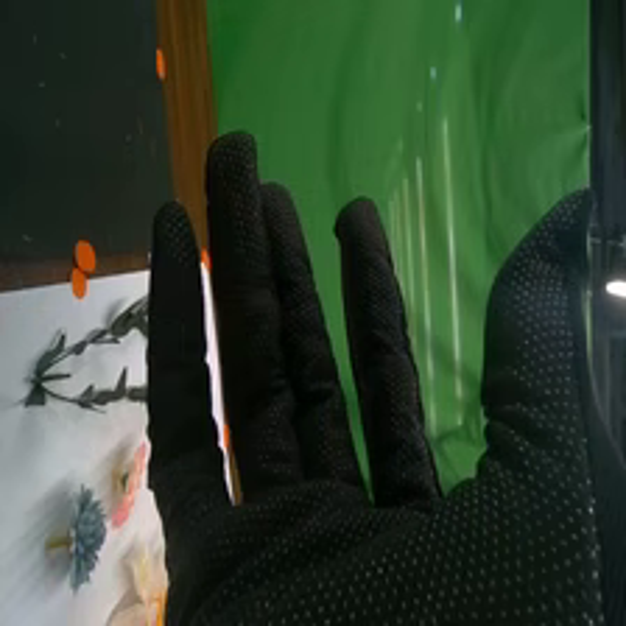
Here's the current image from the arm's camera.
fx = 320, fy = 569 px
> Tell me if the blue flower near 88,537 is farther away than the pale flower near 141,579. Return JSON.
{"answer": false}
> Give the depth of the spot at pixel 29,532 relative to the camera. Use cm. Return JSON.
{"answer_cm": 18.5}
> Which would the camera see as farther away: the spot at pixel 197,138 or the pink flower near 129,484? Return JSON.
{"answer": "spot at pixel 197,138"}
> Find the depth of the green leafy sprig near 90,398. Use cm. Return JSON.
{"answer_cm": 23.1}
